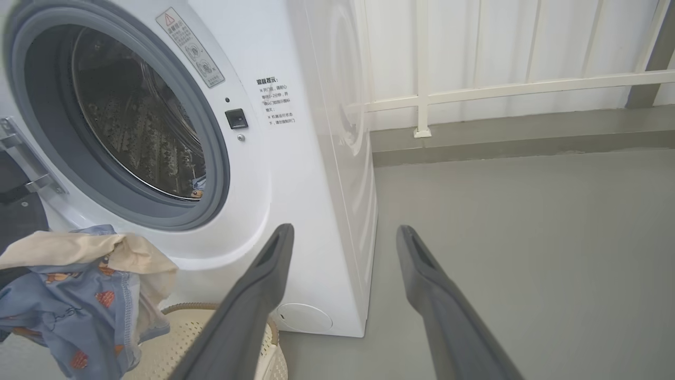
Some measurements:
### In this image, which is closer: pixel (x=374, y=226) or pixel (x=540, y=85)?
pixel (x=374, y=226)

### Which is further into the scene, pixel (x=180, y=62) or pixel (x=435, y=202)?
pixel (x=435, y=202)

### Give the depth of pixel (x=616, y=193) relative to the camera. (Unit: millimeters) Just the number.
690

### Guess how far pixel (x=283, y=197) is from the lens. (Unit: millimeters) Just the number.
331

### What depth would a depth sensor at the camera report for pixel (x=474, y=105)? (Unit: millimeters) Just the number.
1052

